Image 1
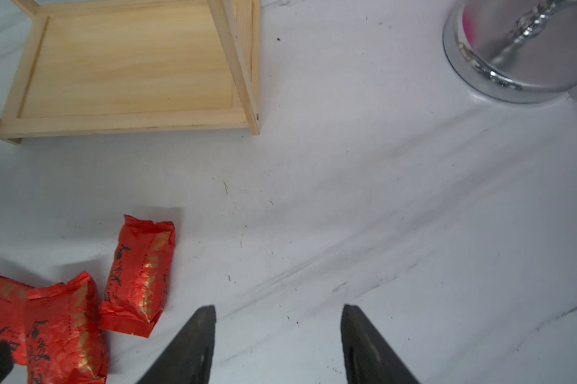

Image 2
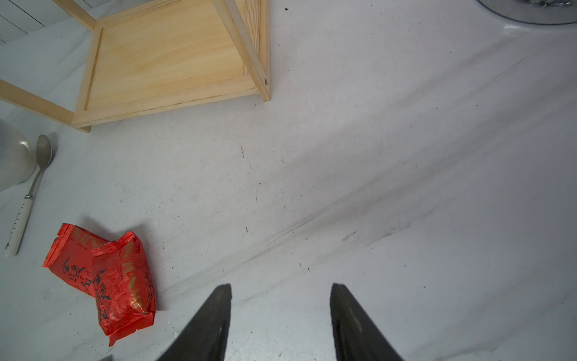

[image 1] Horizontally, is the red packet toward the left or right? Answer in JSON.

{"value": "left"}

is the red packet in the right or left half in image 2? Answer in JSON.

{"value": "left"}

